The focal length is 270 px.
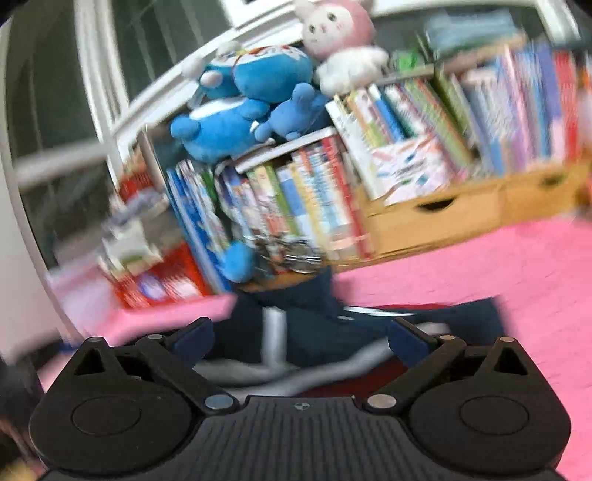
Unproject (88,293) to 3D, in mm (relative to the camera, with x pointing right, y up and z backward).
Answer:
(-598, -105, -611)

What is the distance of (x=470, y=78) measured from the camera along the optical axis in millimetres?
322

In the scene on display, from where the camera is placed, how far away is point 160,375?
0.213ft

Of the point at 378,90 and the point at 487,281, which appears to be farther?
the point at 378,90

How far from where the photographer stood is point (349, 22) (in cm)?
37.1

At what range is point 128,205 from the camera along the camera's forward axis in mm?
516

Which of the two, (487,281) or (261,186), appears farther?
(261,186)

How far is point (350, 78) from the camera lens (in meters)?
0.413

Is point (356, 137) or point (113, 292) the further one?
point (113, 292)

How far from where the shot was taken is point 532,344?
0.182 metres

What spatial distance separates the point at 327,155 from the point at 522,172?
13.73 inches

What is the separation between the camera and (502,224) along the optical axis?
37.1 centimetres

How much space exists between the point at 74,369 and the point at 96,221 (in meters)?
0.873

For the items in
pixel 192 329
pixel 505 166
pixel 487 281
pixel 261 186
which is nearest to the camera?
pixel 192 329

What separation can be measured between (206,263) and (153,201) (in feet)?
0.592

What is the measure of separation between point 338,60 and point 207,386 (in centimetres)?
53.4

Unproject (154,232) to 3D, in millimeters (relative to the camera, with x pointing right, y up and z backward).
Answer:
(-298, 48, -510)

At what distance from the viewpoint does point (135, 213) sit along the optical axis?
52.8 cm

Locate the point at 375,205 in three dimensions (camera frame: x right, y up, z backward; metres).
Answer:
(0.121, 0.083, -0.443)

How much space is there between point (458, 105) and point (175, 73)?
27.89 inches

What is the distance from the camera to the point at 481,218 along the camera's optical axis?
38.1cm

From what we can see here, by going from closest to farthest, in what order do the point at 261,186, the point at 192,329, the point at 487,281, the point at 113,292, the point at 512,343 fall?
the point at 512,343
the point at 192,329
the point at 487,281
the point at 261,186
the point at 113,292

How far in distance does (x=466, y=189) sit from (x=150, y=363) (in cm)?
45.7
